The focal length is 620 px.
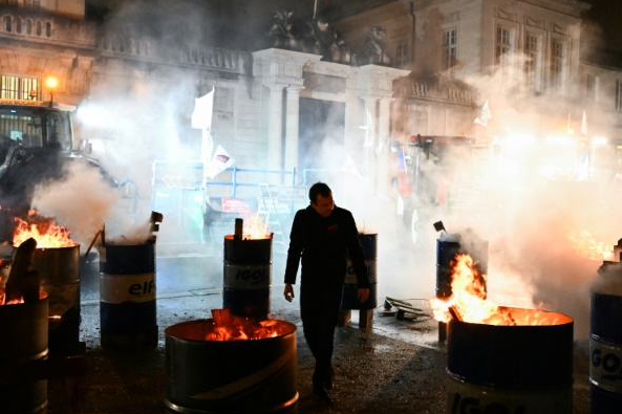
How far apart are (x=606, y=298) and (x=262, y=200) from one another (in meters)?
13.7

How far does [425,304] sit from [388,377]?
371 cm

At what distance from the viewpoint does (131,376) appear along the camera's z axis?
18.3ft

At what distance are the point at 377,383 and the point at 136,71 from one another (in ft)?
51.0

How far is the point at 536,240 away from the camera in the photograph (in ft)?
26.7

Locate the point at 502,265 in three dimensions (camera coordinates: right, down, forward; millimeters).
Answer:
(3544, 1084, 11425)

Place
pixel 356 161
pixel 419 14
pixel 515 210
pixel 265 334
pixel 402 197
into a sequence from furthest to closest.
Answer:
pixel 419 14
pixel 356 161
pixel 402 197
pixel 515 210
pixel 265 334

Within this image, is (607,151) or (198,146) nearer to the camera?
(198,146)

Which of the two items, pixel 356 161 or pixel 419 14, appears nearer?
pixel 356 161

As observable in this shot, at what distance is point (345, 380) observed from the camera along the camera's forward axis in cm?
559

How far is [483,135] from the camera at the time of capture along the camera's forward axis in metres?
27.6

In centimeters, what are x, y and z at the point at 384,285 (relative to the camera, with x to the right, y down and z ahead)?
(128, 137, 1082)

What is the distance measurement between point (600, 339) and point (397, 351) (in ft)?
10.3

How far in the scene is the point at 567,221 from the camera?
28.9 feet

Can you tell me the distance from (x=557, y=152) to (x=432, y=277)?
9.08 metres

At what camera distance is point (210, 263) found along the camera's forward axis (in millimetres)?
12915

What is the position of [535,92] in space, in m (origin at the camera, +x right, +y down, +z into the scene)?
(11.83, -6.02, 32.48)

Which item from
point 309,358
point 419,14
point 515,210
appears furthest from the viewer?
point 419,14

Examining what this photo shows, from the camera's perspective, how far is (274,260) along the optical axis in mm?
13685

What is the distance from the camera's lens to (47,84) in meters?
16.5

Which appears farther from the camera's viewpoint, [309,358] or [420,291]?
[420,291]

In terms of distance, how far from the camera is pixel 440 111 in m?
27.0

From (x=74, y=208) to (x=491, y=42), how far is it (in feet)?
84.3
